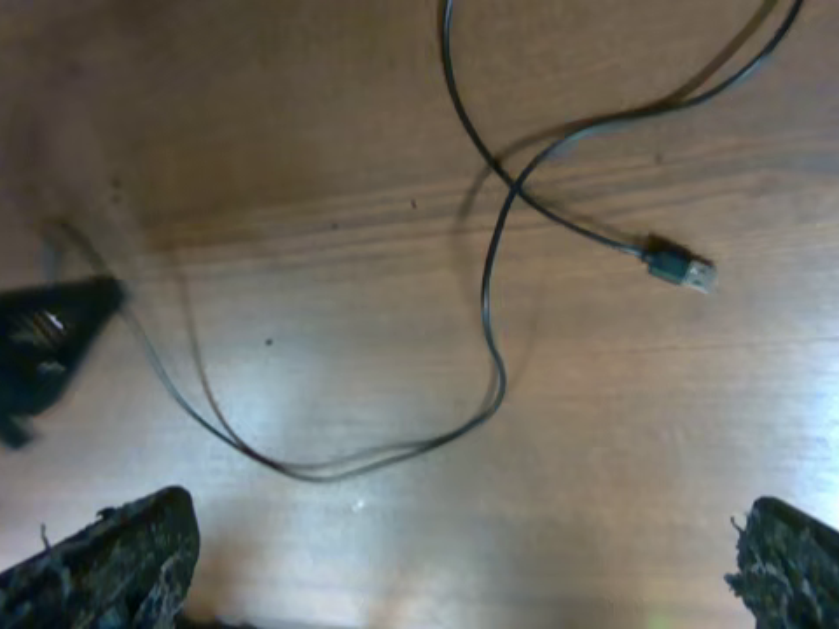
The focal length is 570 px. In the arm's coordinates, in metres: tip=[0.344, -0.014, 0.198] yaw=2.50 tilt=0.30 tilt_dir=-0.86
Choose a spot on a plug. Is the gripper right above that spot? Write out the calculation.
Plug: pixel (673, 262)
Spot straight below the gripper: (598, 242)
Offset right in the picture ≈ 0.036 m
Offset up in the picture ≈ -0.007 m
Picture right, in the arm's axes = (cos(yaw), sin(yaw)) = (cos(2.50), sin(2.50)) = (-0.801, 0.598)
Picture up, in the arm's axes = (-sin(yaw), cos(yaw)) = (-0.598, -0.801)
Move = offset right * picture right + offset up * picture up = 0.036 * (-0.801, 0.598) + (-0.007) * (-0.598, -0.801) = (-0.025, 0.027) m
New position = tip + move = (0.344, -0.014) + (-0.025, 0.027) = (0.319, 0.013) m
Distance to move = sqrt((-0.025)^2 + 0.027^2) = 0.037 m
Lined up (within 0.02 m)? 0.037 >= 0.02, so no
